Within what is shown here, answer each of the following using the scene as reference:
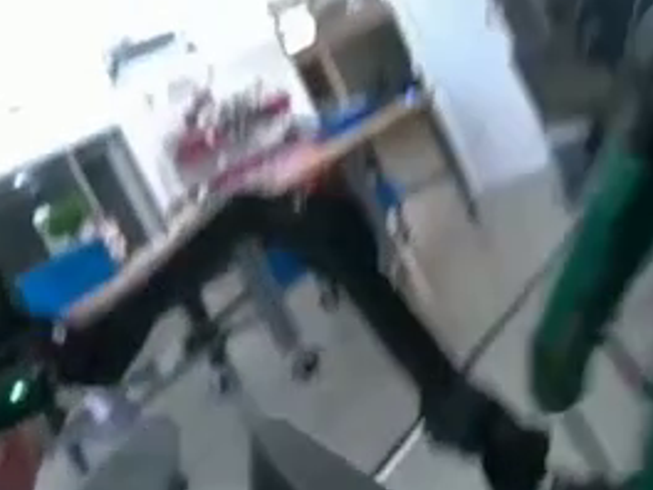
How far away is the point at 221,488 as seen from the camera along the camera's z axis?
336.1cm

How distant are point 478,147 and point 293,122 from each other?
118.7cm

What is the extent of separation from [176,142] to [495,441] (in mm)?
4344

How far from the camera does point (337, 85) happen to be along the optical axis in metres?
5.391

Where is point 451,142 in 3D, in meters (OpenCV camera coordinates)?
(0.768, -0.654, 5.593)

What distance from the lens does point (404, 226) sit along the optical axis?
523.5 cm

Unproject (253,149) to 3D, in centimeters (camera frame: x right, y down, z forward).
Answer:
(-47.3, -59.7, 513.9)

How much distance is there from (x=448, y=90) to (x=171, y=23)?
1802 mm

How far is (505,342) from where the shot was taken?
3.683m

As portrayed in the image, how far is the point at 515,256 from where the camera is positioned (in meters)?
4.706

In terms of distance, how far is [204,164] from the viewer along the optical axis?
5.007 m

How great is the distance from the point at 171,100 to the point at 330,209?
14.595 ft

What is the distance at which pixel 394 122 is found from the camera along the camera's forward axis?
5456 millimetres

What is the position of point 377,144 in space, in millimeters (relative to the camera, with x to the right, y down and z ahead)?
(292, -633, 5414)

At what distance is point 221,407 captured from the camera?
4294 millimetres

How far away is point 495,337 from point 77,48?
2.848 metres

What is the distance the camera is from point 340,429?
11.465 ft
